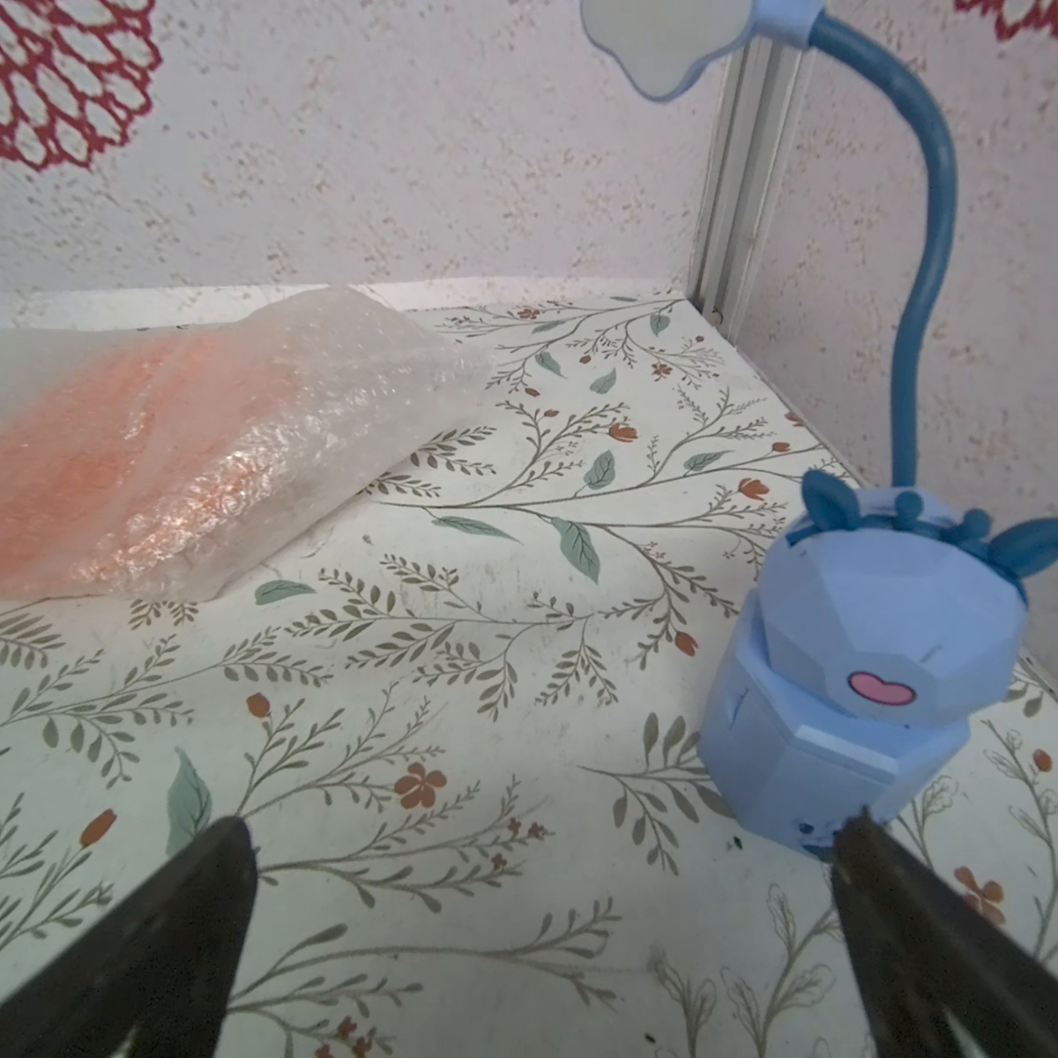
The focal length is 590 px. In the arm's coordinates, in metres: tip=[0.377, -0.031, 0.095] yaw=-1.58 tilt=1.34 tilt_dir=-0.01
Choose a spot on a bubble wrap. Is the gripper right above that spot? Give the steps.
Bubble wrap: pixel (63, 460)
Where the gripper would land: (541, 1009)
Offset right in the image ≈ -0.200 m
Offset up in the image ≈ 0.157 m
Image right, in the arm's axes = (cos(yaw), sin(yaw)) = (cos(-1.58), sin(-1.58)) = (-0.009, -1.000)
Image up, in the arm's axes = (-sin(yaw), cos(yaw)) = (1.000, -0.009)
Move = offset right * image right + offset up * image up = -0.200 * (-0.009, -1.000) + 0.157 * (1.000, -0.009) = (0.159, 0.199) m
Goal = tip + move = (0.377, -0.031) + (0.159, 0.199) = (0.536, 0.168) m
Distance to move = sqrt(0.159^2 + 0.199^2) = 0.255 m
Lined up (within 0.02 m)? 0.255 >= 0.02, so no
